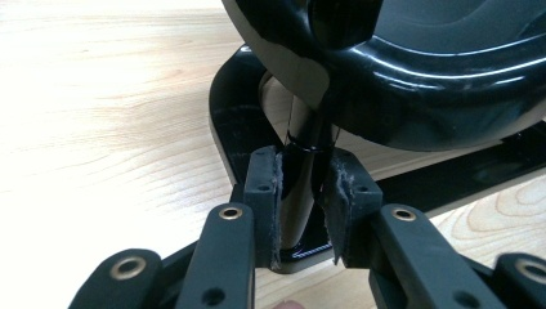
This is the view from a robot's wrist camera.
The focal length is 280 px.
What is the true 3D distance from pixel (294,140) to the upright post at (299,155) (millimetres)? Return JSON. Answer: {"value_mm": 5}
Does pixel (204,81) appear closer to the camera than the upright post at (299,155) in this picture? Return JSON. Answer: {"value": false}
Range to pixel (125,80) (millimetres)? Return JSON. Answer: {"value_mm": 236}
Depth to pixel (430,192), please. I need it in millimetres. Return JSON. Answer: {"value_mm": 173}
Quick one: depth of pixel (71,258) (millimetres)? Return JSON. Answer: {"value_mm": 127}
